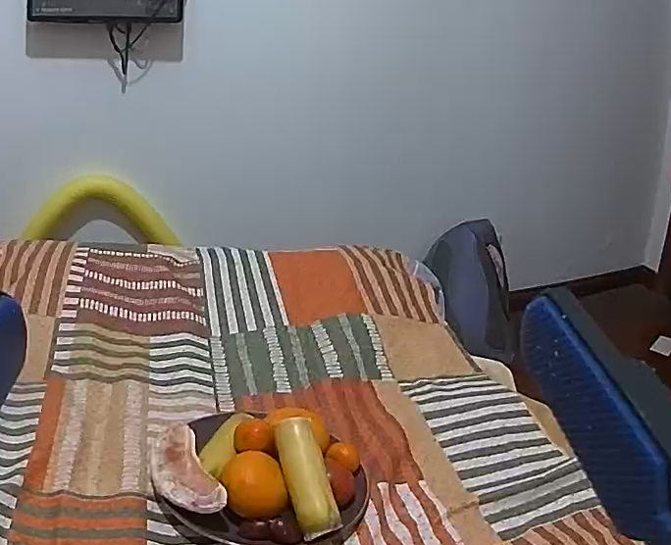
the pink pomelo slice @ (184,469) depth from viewpoint:
48.6 centimetres
estimated depth of the dark plate @ (197,527):
45.6 centimetres
straight-line distance the pink pomelo slice @ (184,469) to the dark plate @ (197,527):
5.5 centimetres
